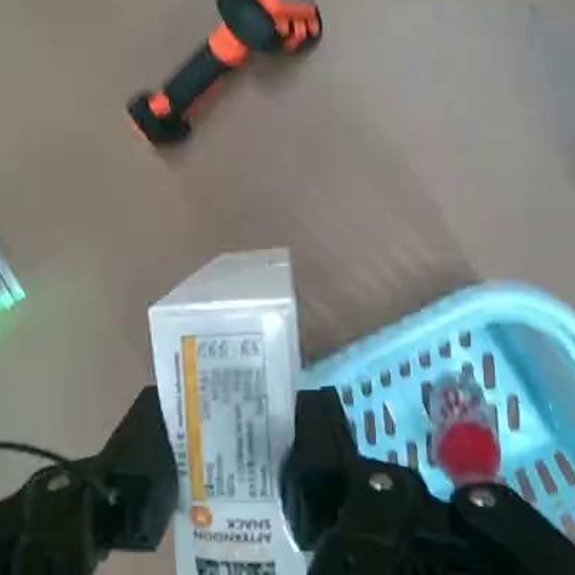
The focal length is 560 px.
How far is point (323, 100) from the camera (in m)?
0.54
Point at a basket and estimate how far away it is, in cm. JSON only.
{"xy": [572, 346], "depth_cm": 34.8}
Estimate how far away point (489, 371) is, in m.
0.53
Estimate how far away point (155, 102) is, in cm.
49.9
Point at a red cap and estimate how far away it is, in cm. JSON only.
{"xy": [468, 429], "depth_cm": 42.6}
